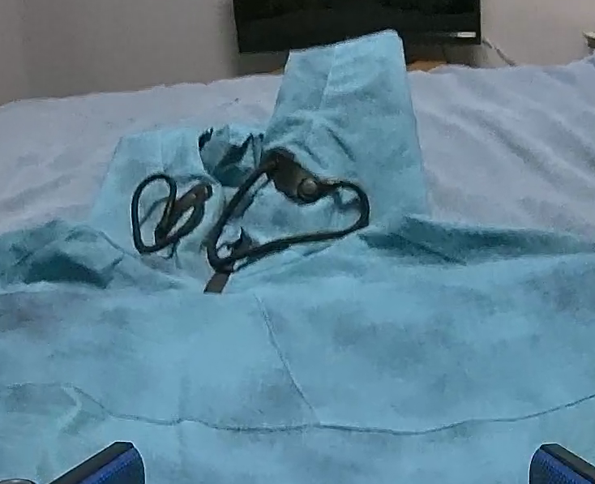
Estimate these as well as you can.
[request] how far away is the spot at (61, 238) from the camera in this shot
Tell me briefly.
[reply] Looks like 44.1cm.
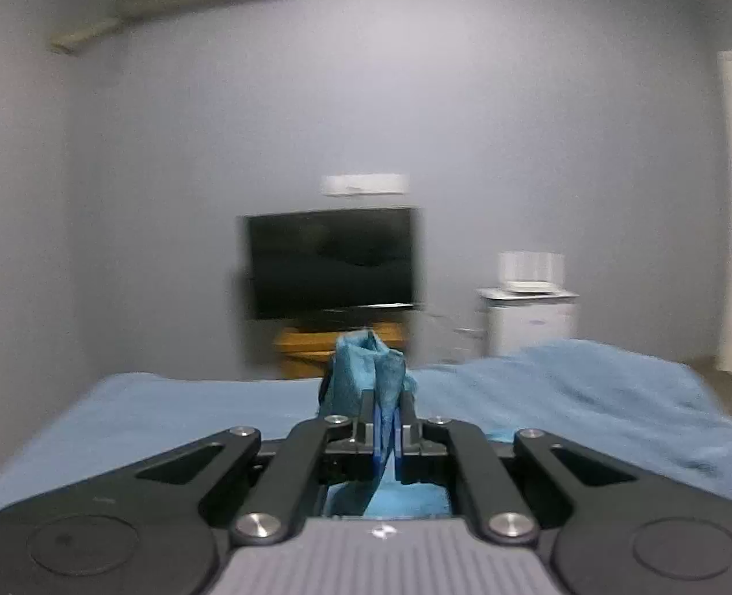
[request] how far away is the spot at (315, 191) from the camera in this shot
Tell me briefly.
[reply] Looks like 206.9cm.
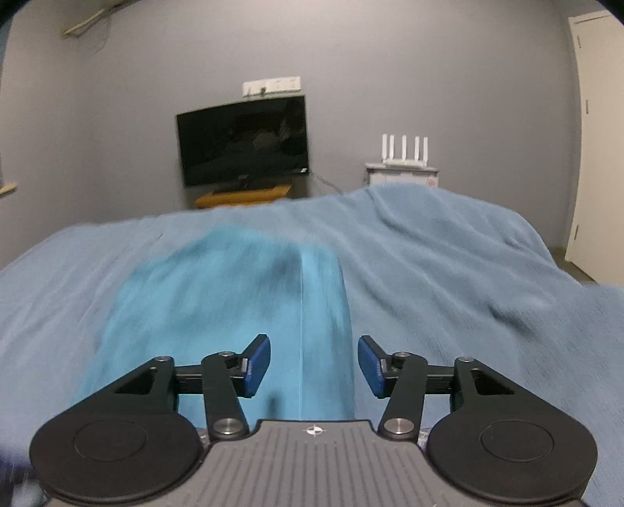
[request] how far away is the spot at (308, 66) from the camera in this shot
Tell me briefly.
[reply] Looks like 147.8cm.
